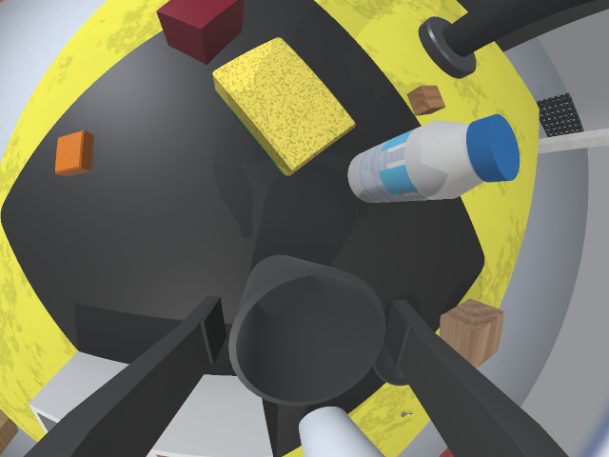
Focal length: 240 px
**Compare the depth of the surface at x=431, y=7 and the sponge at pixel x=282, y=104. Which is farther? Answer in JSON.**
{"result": "surface at x=431, y=7"}

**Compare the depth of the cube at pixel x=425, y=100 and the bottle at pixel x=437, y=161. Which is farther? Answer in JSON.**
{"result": "cube"}

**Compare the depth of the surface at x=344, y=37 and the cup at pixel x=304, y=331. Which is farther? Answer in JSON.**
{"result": "surface at x=344, y=37"}

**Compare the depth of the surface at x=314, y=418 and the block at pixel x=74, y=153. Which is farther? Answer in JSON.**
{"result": "surface at x=314, y=418"}

